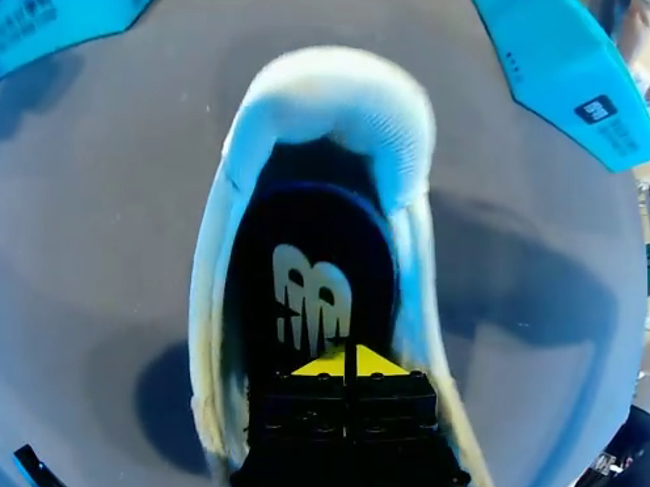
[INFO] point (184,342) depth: 5.4 inches
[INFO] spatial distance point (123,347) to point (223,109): 6.4 inches
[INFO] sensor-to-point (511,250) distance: 7.7 inches
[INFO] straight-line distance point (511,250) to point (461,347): 3.7 inches
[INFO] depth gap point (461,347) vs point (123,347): 1.9 inches
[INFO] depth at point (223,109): 6.2 inches
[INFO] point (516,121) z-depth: 8.8 inches
